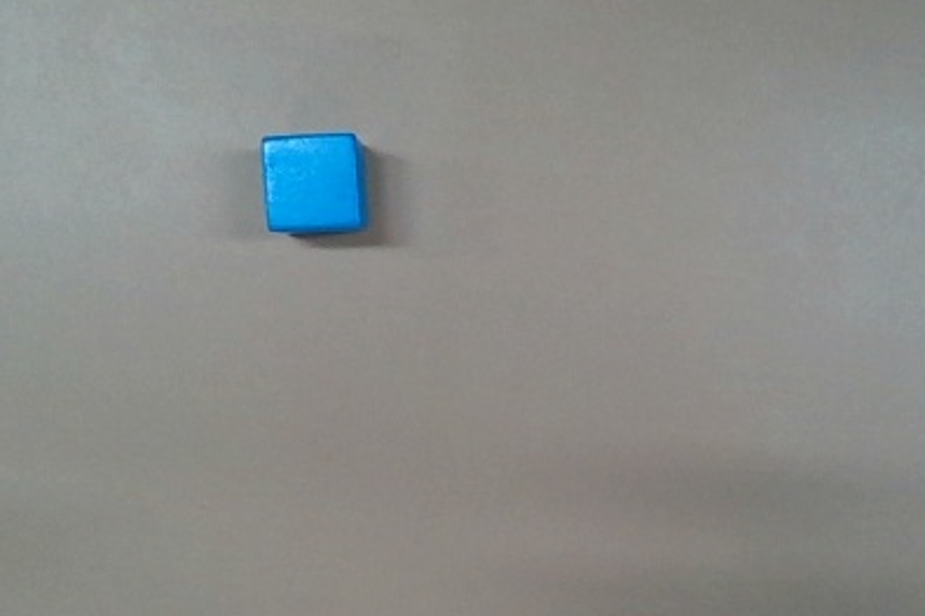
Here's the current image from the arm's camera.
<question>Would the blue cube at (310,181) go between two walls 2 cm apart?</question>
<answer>no</answer>
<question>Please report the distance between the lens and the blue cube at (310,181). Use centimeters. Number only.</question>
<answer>47.9</answer>
